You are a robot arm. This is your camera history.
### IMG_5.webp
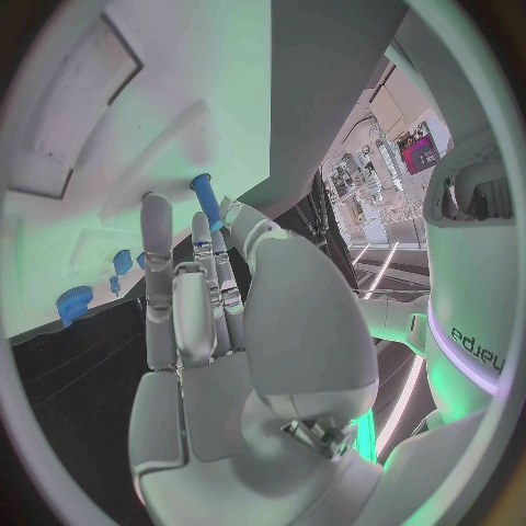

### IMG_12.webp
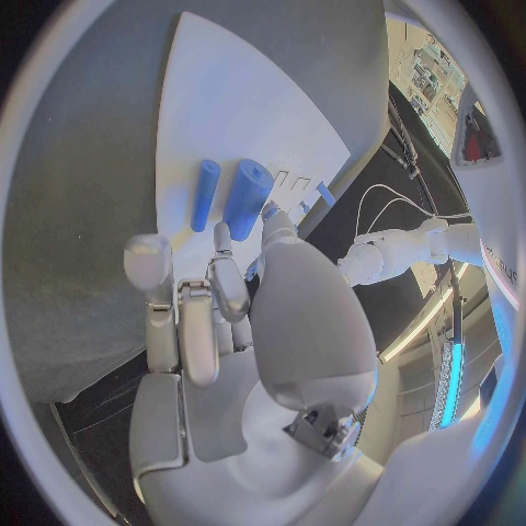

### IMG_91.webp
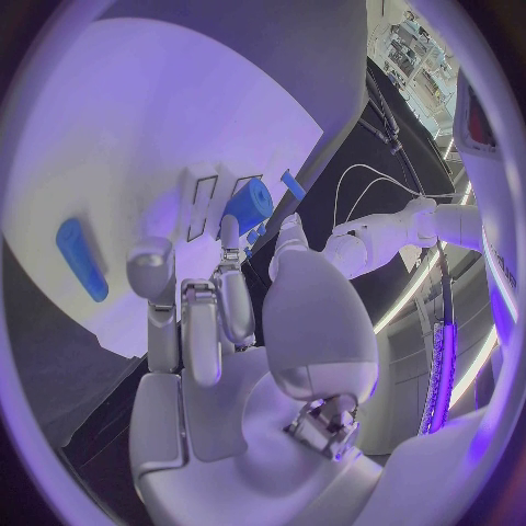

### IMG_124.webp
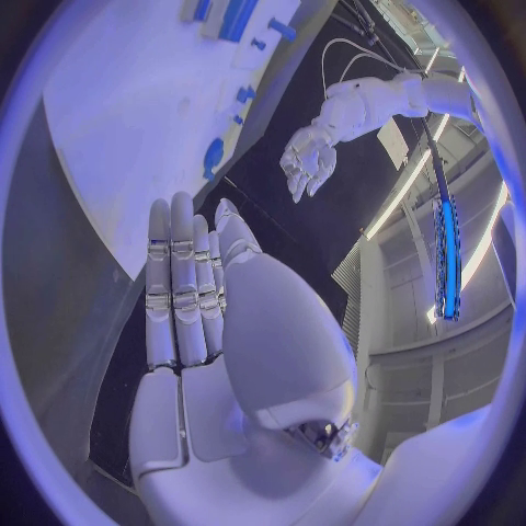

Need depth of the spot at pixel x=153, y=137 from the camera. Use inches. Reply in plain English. The depth is 4.1in.
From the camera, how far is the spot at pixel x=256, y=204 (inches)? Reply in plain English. That's 39.6in.
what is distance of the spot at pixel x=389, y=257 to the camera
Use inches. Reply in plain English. Close to 90.5in.
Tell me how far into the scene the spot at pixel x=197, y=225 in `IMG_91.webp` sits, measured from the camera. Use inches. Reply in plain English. It's 4.7in away.
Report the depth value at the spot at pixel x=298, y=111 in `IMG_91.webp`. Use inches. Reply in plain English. It's roughly 5.1in from the lens.
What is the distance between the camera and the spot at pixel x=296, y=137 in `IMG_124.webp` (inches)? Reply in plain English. It's 10.2in away.
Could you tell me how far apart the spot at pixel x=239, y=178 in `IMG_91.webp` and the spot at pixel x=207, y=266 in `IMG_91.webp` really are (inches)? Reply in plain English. Straight line: 5.8in.
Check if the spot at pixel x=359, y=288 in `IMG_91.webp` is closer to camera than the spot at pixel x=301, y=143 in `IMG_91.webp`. no
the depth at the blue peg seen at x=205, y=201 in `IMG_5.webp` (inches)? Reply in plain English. 4.7in from the camera.
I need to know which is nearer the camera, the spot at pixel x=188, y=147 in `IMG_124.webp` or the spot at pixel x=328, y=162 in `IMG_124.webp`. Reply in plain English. The nearer one is the spot at pixel x=188, y=147 in `IMG_124.webp`.
